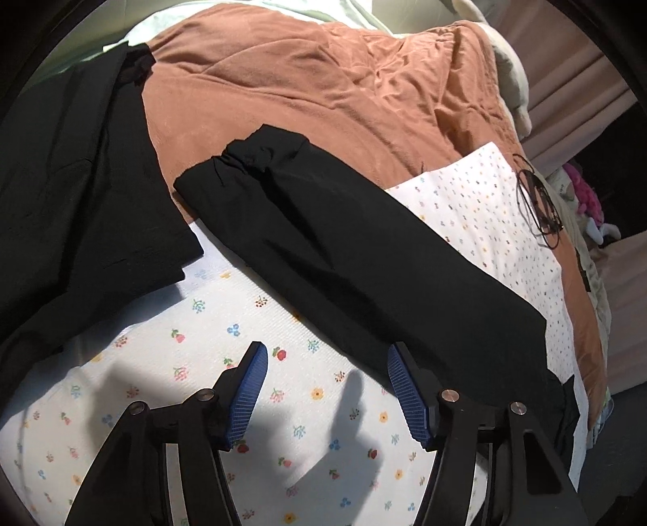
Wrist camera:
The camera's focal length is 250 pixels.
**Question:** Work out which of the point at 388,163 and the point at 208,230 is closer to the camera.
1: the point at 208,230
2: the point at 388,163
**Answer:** 1

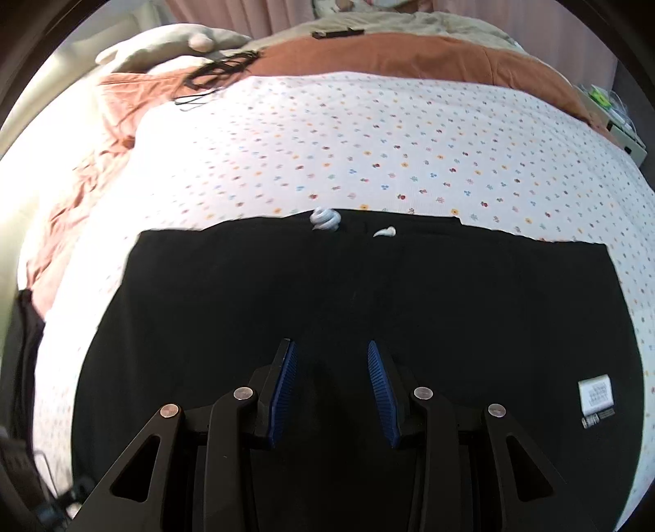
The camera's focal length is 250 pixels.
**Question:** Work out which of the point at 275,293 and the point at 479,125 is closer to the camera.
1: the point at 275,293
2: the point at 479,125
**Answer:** 1

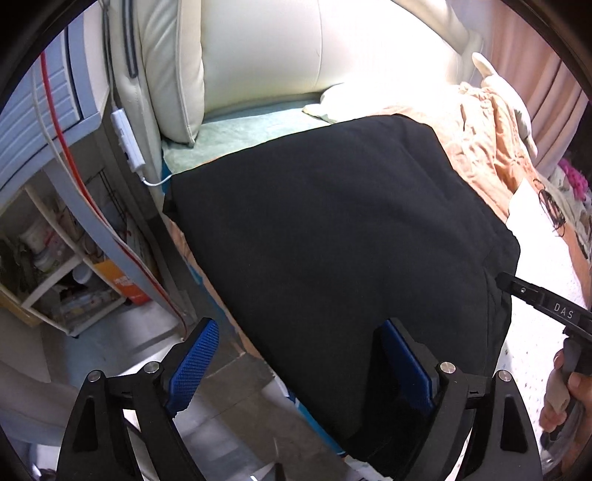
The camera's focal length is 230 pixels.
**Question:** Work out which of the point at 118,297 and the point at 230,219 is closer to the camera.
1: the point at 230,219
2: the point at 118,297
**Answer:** 1

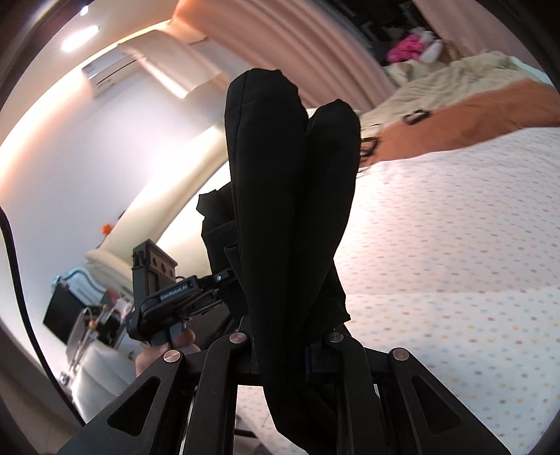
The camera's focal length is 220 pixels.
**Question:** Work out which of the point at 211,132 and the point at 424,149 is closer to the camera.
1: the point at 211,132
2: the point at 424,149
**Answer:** 2

